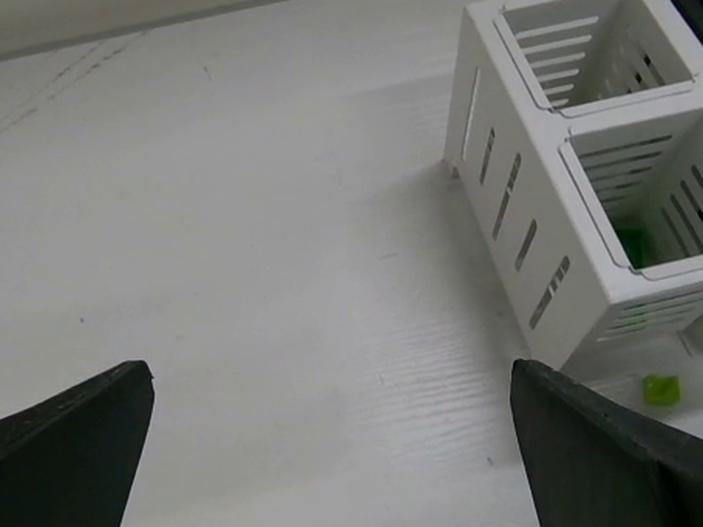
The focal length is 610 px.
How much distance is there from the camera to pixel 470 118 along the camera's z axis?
374 mm

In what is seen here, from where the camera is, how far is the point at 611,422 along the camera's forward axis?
3.82 inches

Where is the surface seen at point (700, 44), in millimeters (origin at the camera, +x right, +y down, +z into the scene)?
(179, -112, 316)

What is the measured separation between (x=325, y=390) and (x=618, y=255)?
0.189 m

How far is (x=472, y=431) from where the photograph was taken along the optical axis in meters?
0.350

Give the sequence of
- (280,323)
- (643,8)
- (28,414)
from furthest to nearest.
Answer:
(280,323), (643,8), (28,414)

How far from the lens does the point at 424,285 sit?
40.0 cm

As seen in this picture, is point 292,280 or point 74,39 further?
point 74,39

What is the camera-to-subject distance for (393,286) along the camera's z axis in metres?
0.400

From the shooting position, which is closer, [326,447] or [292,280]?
[326,447]

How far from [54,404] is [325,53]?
448mm

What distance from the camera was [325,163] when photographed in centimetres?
45.4

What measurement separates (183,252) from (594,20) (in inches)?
11.64

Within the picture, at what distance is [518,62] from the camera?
314mm

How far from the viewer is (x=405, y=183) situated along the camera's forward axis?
1.446ft

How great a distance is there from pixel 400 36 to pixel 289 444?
34.6 centimetres

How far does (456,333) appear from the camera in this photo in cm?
38.2

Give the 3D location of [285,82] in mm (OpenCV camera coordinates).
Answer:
(-53, -144, 496)

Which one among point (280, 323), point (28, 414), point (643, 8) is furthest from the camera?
point (280, 323)

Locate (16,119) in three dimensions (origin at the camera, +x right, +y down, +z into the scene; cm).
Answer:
(-27.1, -11.6, 49.3)

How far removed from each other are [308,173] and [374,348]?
0.478ft

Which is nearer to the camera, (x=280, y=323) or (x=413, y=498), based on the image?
(x=413, y=498)

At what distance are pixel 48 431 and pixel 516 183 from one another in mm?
270
